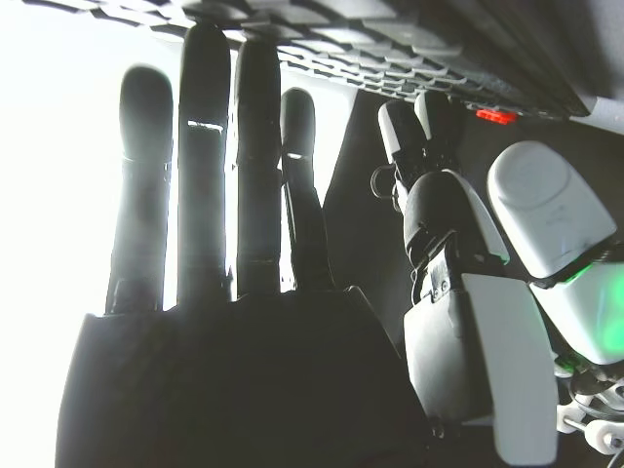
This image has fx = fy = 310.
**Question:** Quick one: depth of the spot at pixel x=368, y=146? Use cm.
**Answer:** 43.9 cm

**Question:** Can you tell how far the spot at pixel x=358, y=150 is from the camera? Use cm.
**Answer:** 43.8 cm

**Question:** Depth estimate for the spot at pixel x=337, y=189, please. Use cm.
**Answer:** 44.9 cm

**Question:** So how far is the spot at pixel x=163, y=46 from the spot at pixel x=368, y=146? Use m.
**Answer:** 0.273 m

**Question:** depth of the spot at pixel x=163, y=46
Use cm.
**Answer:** 28.1 cm

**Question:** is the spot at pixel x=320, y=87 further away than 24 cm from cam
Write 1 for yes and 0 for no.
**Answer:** 1

